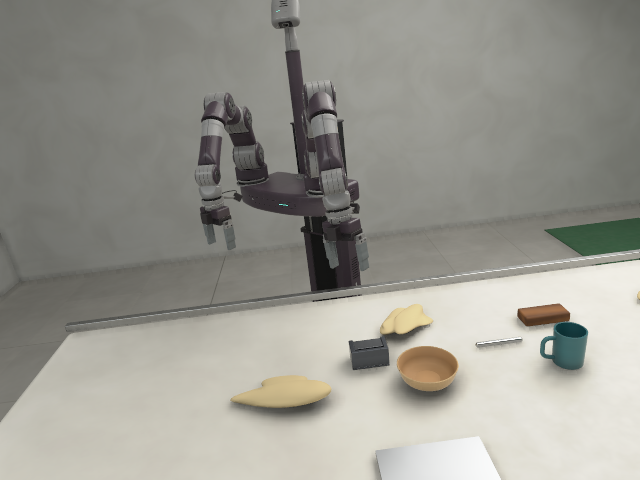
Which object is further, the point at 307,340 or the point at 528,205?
the point at 528,205

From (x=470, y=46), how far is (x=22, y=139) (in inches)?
143.97

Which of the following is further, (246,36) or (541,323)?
(246,36)

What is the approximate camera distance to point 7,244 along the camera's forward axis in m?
4.075

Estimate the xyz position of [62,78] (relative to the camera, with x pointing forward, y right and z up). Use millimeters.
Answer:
(3629, -1986, 1246)

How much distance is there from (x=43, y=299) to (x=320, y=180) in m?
3.496

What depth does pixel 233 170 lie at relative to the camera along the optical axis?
397.4cm

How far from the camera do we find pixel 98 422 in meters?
1.175

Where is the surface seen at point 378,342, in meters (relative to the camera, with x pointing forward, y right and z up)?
(1.273, 0.158, -0.277)

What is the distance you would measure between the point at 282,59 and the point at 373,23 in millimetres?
755

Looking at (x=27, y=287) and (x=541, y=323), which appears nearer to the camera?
(x=541, y=323)

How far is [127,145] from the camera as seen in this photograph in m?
3.842

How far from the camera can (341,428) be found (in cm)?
106.8

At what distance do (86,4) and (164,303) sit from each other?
227.5 cm

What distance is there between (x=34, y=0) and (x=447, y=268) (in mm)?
3616

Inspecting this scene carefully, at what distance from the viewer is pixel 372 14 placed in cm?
361.3

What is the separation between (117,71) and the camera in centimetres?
363.8

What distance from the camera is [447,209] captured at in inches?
166.55

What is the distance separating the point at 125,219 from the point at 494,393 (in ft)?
11.993

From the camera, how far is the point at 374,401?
3.733ft

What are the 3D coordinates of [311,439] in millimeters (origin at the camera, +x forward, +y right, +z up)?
(1047, -19, -444)

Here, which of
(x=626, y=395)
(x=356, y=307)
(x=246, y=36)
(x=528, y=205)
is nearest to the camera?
(x=626, y=395)

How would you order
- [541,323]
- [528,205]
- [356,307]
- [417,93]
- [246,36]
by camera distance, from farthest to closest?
[528,205]
[417,93]
[246,36]
[356,307]
[541,323]
